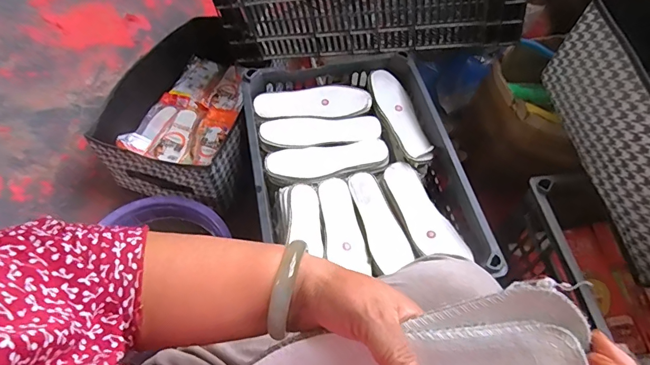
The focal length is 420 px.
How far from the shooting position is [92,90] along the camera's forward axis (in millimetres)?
1159

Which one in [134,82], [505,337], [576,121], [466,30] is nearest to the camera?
[505,337]

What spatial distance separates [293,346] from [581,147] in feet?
2.114

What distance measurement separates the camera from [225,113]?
1022 millimetres

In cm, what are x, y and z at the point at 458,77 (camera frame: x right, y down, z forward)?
(31.0, -24.3, 96.7)

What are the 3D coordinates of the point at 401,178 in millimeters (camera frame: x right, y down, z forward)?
(137, -8, 751)

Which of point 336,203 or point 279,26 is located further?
point 279,26

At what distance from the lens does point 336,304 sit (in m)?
0.272

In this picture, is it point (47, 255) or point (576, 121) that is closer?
point (47, 255)

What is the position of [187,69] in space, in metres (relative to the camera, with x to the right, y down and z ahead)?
(-0.363, -0.298, 1.102)

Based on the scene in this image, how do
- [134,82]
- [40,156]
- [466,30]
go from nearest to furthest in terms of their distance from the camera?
[466,30] < [134,82] < [40,156]

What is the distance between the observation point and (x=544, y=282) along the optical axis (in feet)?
0.790

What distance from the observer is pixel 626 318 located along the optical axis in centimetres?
78.9

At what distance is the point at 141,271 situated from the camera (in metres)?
0.296

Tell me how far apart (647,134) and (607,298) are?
389mm

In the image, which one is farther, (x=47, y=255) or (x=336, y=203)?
(x=336, y=203)

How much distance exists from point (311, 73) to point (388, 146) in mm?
214

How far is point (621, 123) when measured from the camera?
61.5 centimetres

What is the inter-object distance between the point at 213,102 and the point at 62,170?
40.8cm

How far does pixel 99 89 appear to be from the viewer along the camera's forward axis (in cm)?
117.3

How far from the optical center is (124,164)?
87.8 centimetres

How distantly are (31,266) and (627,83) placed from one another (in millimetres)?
734

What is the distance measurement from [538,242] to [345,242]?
350 millimetres
